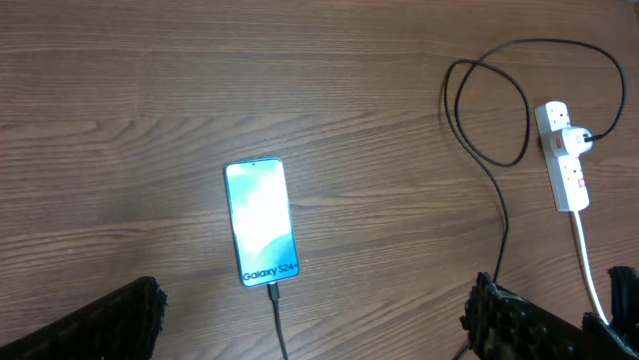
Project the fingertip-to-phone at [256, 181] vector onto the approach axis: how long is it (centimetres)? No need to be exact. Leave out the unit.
31
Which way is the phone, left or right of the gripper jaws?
left
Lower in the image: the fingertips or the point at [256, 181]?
the fingertips
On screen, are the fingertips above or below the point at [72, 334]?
above
